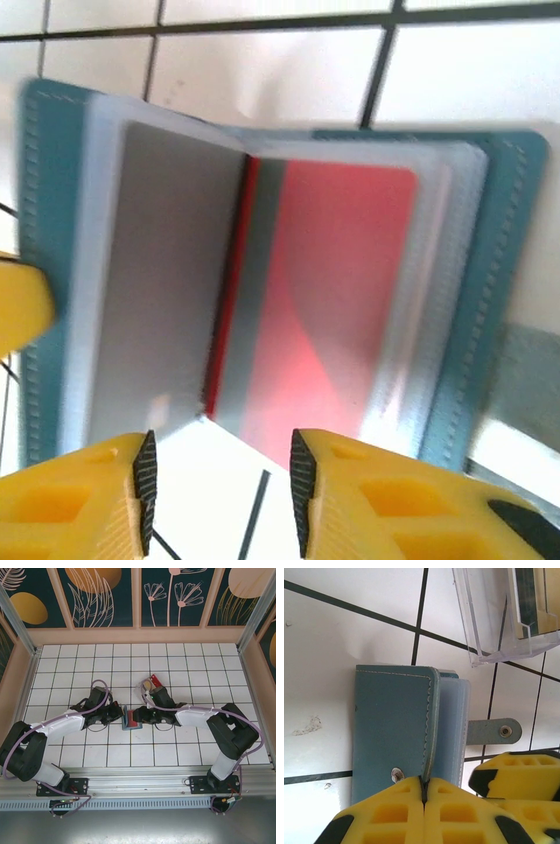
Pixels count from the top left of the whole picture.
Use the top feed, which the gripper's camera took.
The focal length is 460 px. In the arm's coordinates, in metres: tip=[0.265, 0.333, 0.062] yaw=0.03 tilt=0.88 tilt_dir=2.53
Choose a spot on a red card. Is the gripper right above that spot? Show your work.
Red card: at (336, 292)
Going straight down, the gripper lands at: (335, 412)
Offset right in the image ≈ 0.003 m
Offset up in the image ≈ 0.032 m
Image right, in the arm's axes = (cos(yaw), sin(yaw)) = (cos(0.03), sin(0.03)) = (1.000, 0.030)
Image up, in the arm's axes = (-sin(yaw), cos(yaw)) = (-0.030, 1.000)
Move = offset right × image right + offset up × image up = 0.003 × (1.000, 0.030) + 0.032 × (-0.030, 1.000) = (0.002, 0.032) m
Target = tip + move = (0.265, 0.333) + (0.002, 0.032) = (0.267, 0.365) m
Distance to move = √(0.002² + 0.032²) = 0.032 m
Lined up (within 0.02 m)? 0.032 ≥ 0.02, so no
